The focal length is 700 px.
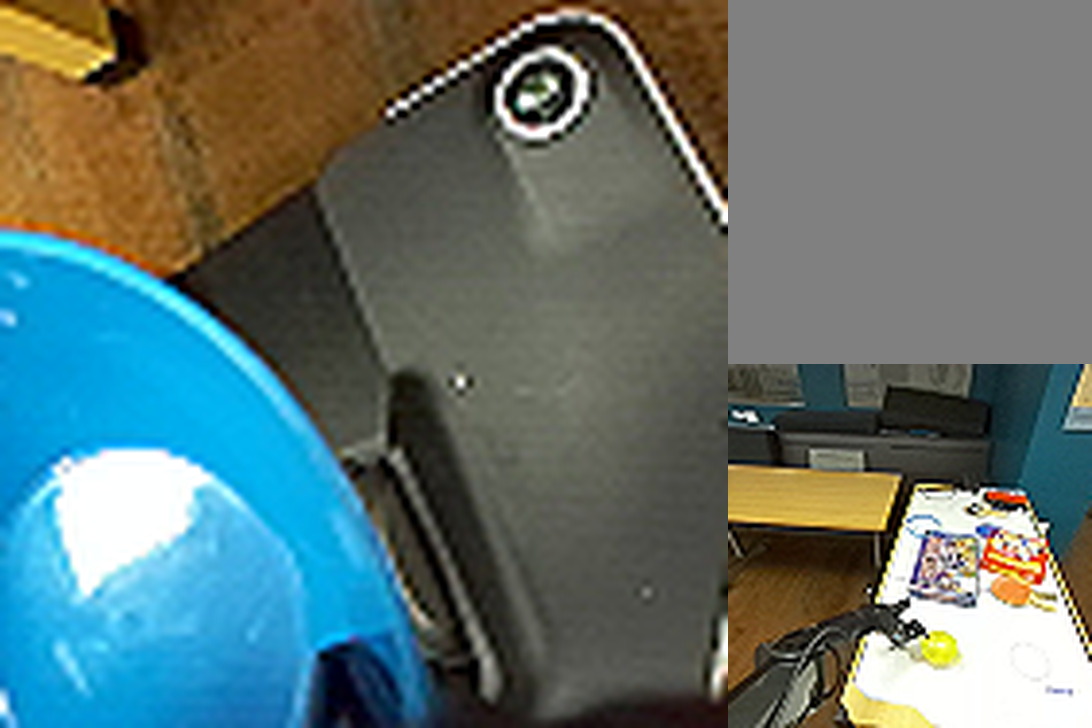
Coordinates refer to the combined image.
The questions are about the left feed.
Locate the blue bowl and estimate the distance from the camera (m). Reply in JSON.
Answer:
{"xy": [11, 515], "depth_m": 0.177}

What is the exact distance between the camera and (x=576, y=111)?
45.0 centimetres

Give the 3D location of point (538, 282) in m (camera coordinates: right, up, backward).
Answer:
(0.108, 0.052, -0.464)

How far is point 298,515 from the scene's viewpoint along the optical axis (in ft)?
0.465

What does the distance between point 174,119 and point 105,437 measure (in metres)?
0.856

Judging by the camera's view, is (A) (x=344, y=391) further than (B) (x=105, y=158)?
No

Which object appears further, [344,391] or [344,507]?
[344,391]

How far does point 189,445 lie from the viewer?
6.49 inches

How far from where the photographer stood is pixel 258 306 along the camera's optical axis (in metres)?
0.617

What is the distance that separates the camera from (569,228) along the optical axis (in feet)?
1.494

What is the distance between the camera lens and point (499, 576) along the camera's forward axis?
0.472 metres

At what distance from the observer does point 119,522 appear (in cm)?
17.3

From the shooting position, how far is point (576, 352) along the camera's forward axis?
456mm

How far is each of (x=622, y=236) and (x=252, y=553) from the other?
0.352 meters

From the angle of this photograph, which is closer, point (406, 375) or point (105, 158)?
point (406, 375)

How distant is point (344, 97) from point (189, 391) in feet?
2.448

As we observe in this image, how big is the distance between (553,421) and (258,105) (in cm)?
60.1

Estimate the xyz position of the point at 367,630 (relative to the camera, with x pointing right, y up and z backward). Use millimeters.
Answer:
(0, -44, -117)
